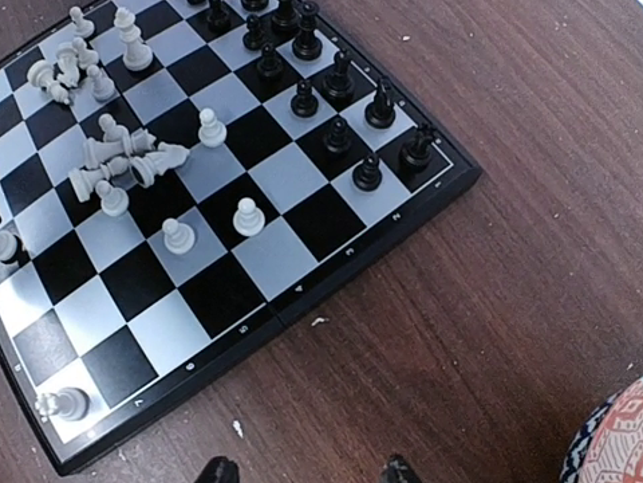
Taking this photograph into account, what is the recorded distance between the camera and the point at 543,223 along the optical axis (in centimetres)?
25.8

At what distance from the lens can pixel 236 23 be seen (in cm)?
27.5

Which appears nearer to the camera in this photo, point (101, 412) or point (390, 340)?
point (101, 412)

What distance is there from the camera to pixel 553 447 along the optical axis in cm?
21.5

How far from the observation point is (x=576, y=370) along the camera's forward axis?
23.0cm

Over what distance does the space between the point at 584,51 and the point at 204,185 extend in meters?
0.318

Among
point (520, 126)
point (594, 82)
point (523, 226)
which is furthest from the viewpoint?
point (594, 82)

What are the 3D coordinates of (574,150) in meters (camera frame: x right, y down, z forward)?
(0.175, -0.061, 0.278)

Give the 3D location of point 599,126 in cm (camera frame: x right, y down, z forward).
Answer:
(20.6, -8.3, 28.7)

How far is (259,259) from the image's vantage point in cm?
22.5

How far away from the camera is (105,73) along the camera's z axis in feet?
0.848

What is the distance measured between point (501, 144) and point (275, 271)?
167 millimetres

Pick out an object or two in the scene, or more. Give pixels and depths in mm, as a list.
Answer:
- board [180,324]: 212 mm

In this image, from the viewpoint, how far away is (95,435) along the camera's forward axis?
19.1cm

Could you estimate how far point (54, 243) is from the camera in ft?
0.722

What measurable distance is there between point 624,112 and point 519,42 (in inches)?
4.00

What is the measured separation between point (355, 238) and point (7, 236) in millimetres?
194
